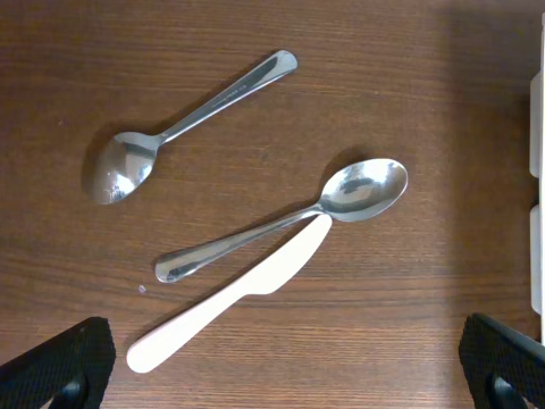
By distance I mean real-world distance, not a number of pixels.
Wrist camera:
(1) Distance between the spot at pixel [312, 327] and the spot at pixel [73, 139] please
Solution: 9.0 inches
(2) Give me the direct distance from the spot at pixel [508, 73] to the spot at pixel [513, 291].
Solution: 6.9 inches
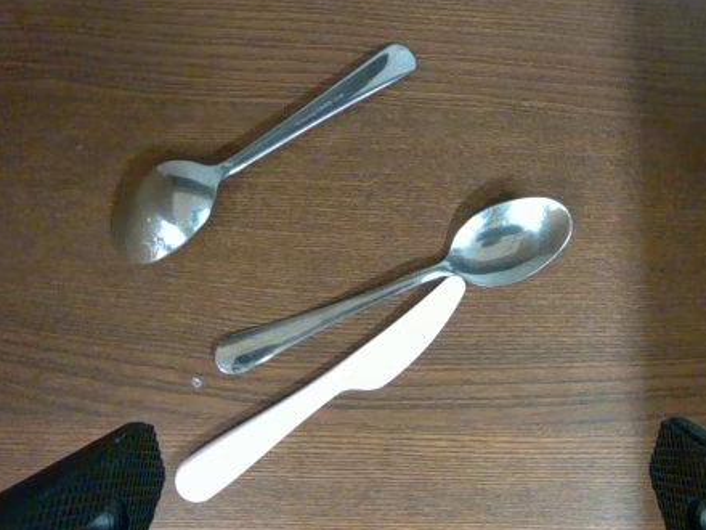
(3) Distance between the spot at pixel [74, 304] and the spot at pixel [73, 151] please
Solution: 3.2 inches
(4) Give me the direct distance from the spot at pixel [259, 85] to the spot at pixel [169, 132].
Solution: 2.1 inches
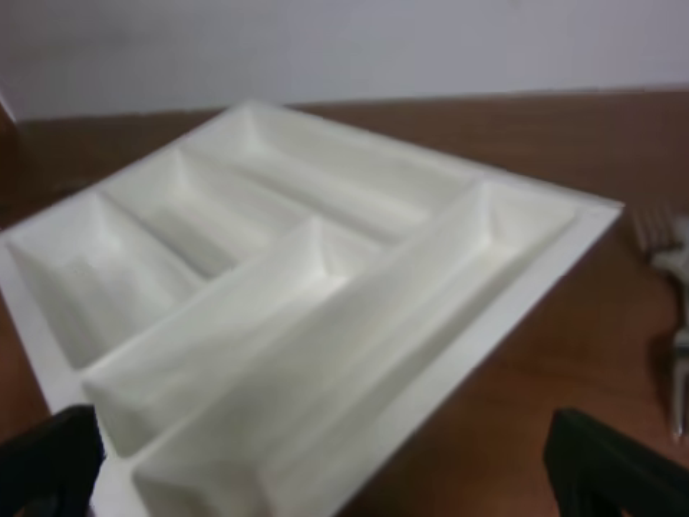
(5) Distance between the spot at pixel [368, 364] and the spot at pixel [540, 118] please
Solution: 14.1 inches
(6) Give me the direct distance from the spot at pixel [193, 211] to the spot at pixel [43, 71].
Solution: 23.3 inches
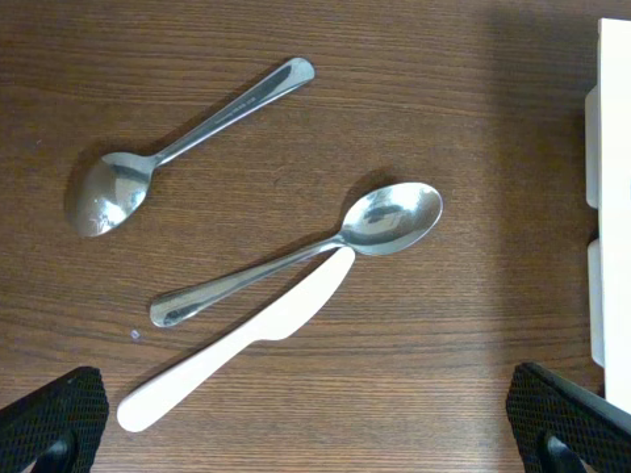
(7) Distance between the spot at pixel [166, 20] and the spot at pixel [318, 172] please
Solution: 5.8 inches
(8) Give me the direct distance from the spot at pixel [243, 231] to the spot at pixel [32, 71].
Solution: 6.9 inches
